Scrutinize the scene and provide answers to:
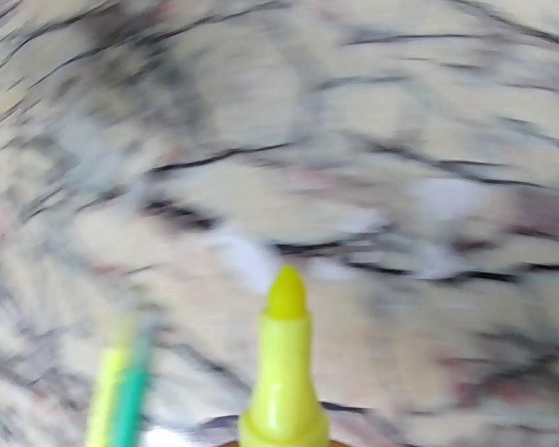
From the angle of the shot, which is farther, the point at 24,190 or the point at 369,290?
the point at 24,190

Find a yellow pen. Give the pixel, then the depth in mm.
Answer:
[282, 378], 61 mm

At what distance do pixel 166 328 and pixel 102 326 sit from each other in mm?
49

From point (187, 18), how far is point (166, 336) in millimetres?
236

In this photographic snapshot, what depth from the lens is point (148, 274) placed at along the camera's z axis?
0.857 feet

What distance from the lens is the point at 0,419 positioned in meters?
0.264

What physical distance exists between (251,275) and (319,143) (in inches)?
3.34

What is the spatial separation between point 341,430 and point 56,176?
0.267m

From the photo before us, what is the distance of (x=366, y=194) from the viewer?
23.8cm

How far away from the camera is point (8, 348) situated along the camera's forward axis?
0.279 metres

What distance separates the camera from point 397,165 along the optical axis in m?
0.238

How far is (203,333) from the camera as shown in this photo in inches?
9.51

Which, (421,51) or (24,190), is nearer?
(421,51)

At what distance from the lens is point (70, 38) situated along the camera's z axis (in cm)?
35.5

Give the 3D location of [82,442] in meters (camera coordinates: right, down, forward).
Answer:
(-0.130, 0.146, 0.242)

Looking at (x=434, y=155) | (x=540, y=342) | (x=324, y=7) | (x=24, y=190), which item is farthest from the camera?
(x=24, y=190)

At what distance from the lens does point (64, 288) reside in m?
0.277

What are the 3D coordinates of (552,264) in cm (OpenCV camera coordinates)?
(14.4, 2.3, 19.9)
